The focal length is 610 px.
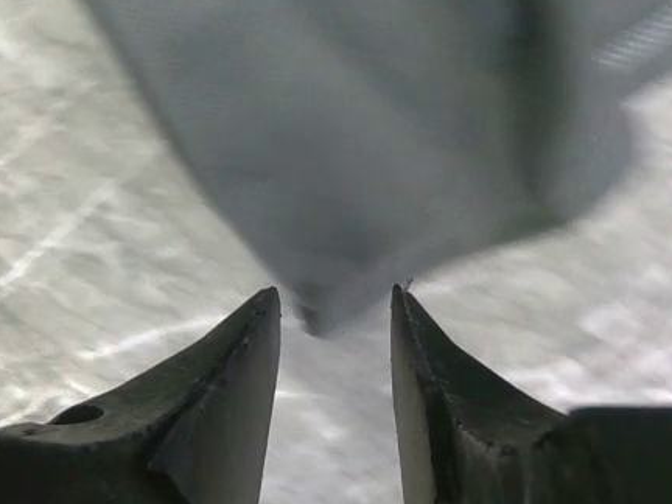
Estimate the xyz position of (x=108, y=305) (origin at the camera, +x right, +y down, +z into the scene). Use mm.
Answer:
(-67, 16, 183)

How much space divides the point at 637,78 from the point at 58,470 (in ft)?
0.640

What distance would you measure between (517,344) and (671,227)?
0.072 m

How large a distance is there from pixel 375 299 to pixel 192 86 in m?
0.091

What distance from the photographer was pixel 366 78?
16.7cm

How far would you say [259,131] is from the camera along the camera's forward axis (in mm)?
167

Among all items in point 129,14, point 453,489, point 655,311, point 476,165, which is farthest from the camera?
point 655,311

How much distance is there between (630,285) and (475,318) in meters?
0.065

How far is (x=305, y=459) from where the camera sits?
23.6 cm

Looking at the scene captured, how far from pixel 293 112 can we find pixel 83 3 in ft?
0.188

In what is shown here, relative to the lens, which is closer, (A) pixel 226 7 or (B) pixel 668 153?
(A) pixel 226 7

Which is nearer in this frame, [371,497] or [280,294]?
[280,294]

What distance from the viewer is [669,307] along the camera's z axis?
0.800 feet

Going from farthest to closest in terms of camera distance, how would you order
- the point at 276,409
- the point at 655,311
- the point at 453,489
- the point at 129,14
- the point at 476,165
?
the point at 655,311
the point at 276,409
the point at 476,165
the point at 129,14
the point at 453,489

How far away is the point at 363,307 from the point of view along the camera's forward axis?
8.10 inches

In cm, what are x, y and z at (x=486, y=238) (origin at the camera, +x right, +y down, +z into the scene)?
(5.0, -0.5, 20.4)

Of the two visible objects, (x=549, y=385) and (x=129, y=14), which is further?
(x=549, y=385)

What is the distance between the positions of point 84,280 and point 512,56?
13.9 centimetres

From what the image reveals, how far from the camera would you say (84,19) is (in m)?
0.143

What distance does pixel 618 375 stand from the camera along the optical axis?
0.257m

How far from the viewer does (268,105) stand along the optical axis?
164 mm

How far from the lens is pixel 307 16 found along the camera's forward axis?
155mm

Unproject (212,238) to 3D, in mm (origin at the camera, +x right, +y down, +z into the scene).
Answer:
(-36, -4, 180)
